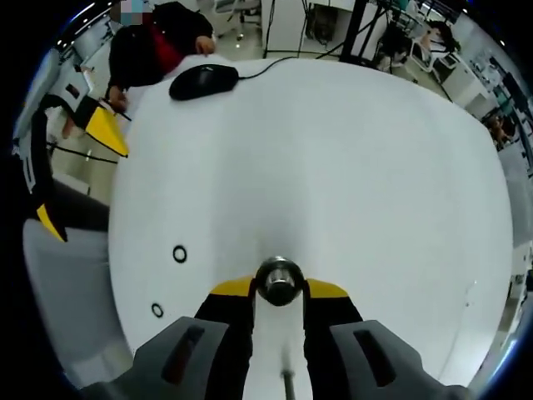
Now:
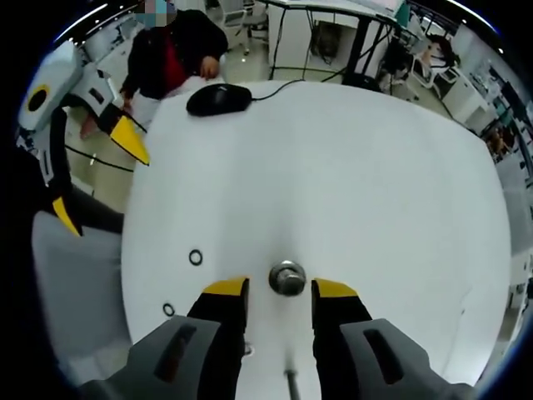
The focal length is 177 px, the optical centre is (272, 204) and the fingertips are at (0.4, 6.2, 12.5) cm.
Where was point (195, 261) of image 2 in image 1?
[179, 258]
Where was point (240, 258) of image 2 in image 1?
[228, 255]
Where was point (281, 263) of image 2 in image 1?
[272, 261]
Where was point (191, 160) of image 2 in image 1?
[174, 147]
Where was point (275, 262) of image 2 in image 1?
[266, 258]
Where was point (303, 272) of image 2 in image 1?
[297, 268]
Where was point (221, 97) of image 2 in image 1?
[206, 77]
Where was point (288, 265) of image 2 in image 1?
[280, 263]
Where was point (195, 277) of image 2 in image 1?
[180, 276]
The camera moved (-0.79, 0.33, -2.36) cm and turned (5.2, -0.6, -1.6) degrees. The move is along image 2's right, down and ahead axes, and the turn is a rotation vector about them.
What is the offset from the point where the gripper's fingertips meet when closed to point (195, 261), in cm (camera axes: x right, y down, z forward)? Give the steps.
Match in image 1: (179, 258)
Lens distortion: too large to triangulate
Depth by eye ≈ 18.2 cm
Right of the camera ≈ -9.0 cm
Down from the camera ≈ 6.5 cm
From the fingertips = (right, down, depth) - fingertips = (-9.0, 6.5, 18.2) - (0.4, 6.2, 12.5) = (-9.4, 0.3, 5.7) cm
Between the fingers? no
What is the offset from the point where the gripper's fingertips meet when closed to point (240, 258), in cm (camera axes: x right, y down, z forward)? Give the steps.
Match in image 1: (228, 255)
Lens distortion: small
With the camera's turn undone = (228, 255) rotated by (-5.2, 0.6, 1.6) degrees = (227, 271)
Disparity in x = 227 - 240 = -13 px
Pixels from centre = 227 - 272 = -45 px
Depth = (focal length · move right - pixels from centre · move ahead) / disparity = (177 · (-0.79) - (-45) · (-2.36)) / (-13) = (-139.83 - 106.2) / (-13) = -246.03 / (-13) = 18.9 cm
Right of the camera ≈ -3.7 cm
Down from the camera ≈ 6.1 cm
From the fingertips = (right, down, depth) - fingertips = (-3.7, 6.1, 18.9) - (0.4, 6.2, 12.5) = (-4.1, -0.1, 6.4) cm
Between the fingers? no
